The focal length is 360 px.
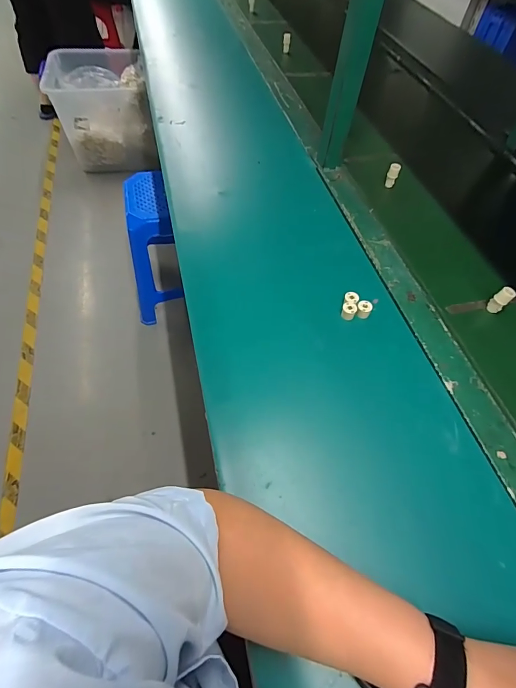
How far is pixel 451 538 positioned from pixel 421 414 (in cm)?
13.4

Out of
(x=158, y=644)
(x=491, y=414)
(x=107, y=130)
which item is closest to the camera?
(x=158, y=644)

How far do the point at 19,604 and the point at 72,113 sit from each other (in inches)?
81.40

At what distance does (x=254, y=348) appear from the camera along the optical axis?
508 millimetres

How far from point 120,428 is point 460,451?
1004mm

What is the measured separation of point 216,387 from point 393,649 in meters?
0.303

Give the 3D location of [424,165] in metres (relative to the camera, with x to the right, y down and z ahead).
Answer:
(0.465, -0.501, 1.004)

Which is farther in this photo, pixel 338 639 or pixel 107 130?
pixel 107 130

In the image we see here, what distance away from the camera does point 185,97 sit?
873 mm

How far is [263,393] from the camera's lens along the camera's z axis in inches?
18.44

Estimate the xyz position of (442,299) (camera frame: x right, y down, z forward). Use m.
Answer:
(0.318, -0.076, 0.617)

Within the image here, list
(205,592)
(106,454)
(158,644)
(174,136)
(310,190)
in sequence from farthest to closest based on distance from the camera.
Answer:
(106,454) → (174,136) → (310,190) → (205,592) → (158,644)

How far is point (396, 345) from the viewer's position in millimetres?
497

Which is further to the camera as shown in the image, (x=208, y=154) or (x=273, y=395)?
(x=208, y=154)

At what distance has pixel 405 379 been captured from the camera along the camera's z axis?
468 mm

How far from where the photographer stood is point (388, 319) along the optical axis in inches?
20.44

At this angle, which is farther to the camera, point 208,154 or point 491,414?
point 208,154

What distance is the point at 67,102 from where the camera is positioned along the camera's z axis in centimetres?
164.2

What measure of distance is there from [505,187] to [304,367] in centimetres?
68.9

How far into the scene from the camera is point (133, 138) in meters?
1.705

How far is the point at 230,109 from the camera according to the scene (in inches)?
33.34

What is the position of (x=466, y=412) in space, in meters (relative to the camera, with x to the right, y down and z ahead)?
(0.258, 0.084, 0.442)

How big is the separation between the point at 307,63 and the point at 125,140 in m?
1.034
